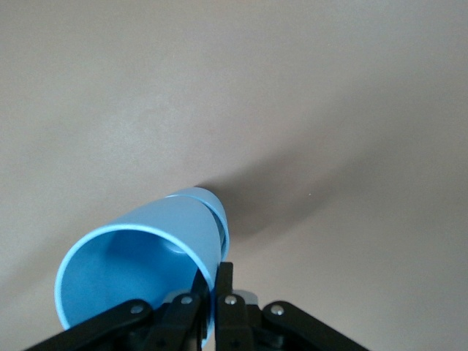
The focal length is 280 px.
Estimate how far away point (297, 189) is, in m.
0.336
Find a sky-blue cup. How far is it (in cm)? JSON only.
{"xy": [147, 255], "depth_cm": 19.0}
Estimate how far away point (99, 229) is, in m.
0.120
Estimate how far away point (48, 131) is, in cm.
32.9
